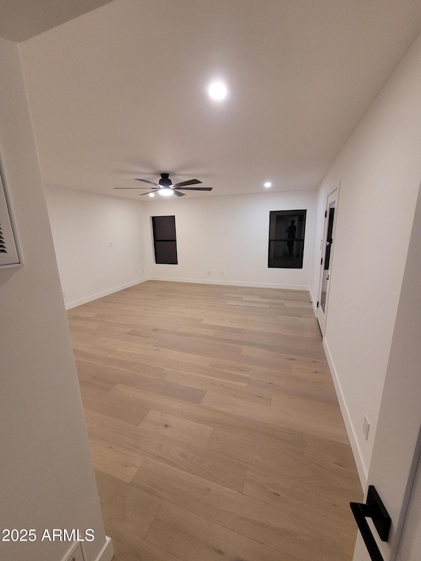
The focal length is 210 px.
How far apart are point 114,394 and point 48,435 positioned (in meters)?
1.55

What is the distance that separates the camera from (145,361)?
8.96 feet

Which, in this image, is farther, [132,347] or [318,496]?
[132,347]

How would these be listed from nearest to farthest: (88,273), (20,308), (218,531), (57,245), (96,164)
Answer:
(20,308) < (218,531) < (96,164) < (57,245) < (88,273)

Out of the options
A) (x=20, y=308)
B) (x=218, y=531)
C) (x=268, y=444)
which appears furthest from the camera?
(x=268, y=444)

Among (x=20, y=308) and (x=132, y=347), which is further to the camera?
(x=132, y=347)

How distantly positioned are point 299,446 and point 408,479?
1479 mm

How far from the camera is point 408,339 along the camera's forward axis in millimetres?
478

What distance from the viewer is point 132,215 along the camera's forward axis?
20.8 ft

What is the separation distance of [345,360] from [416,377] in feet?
5.93

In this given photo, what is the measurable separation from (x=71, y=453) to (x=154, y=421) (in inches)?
43.8

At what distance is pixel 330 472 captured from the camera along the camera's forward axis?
1.44 metres

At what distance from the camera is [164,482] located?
1.41 metres

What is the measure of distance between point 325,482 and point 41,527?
156cm

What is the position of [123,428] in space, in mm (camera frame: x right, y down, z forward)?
(-742, 1269, 1807)

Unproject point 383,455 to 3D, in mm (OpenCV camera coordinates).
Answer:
(450, 454, 547)

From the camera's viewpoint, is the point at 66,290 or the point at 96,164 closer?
the point at 96,164

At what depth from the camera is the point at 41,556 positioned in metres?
0.78

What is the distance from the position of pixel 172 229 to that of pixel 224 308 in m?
3.50

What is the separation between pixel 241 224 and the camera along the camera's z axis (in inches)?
229

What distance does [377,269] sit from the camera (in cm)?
136

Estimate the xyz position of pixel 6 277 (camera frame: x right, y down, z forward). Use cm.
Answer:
(-61, -1, 63)

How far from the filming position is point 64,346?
32.7 inches
